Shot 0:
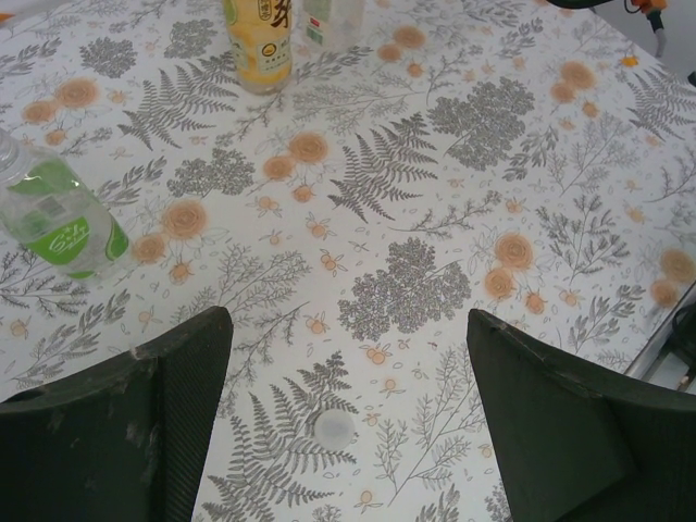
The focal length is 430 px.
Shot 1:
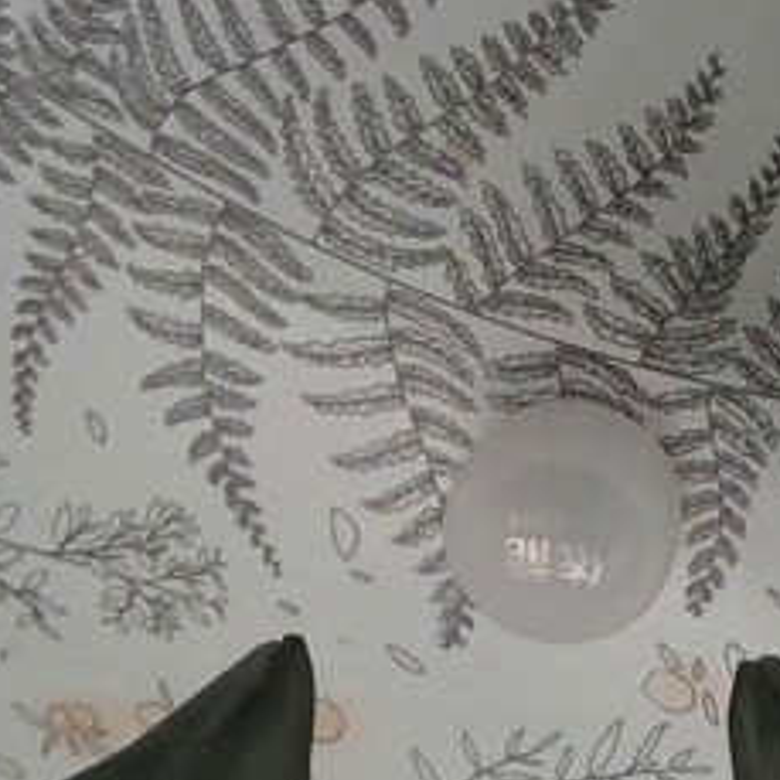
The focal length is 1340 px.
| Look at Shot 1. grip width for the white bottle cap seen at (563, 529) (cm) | 3.4 |
